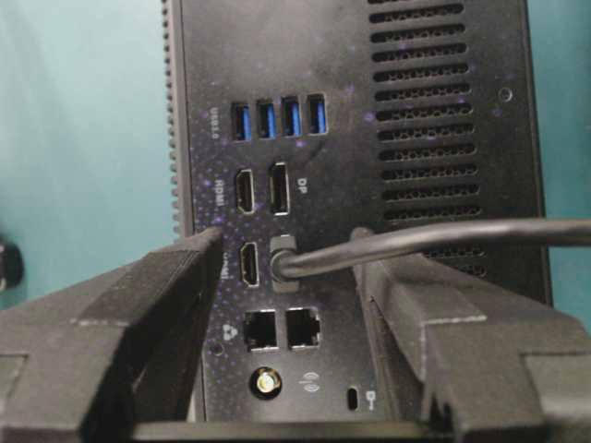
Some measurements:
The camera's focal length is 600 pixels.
(1) Tell me the distance between the camera and the PC box seen at (443, 111). [inches]
If it isn't there, say "n/a".
Solution: 7.4 inches
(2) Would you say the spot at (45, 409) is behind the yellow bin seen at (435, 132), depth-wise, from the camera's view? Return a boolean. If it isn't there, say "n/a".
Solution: n/a
(3) Who's closer to the camera, the spot at (495, 427) or the blue USB ports seen at (291, 116)? If it isn't there, say "n/a".
Solution: The spot at (495, 427)
(4) How far is the spot at (343, 83) from me, looking through this camera, in inches?
Solution: 7.5 inches
